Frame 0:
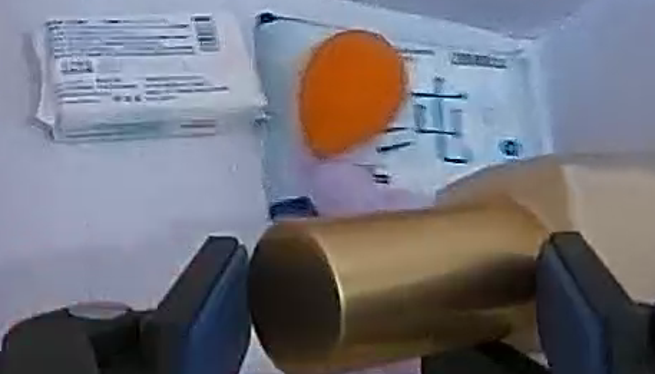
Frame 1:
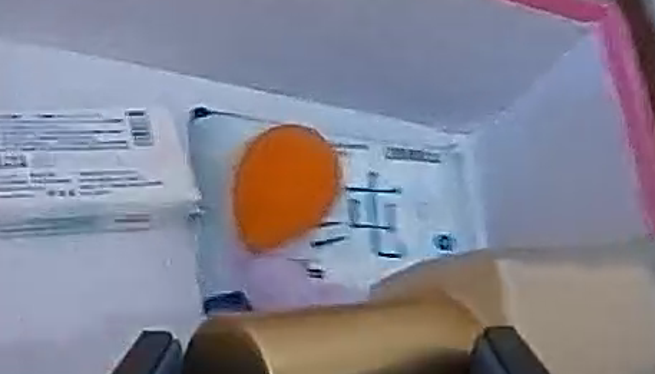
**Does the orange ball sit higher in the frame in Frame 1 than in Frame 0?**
no

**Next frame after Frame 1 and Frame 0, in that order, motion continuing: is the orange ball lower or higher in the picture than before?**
higher

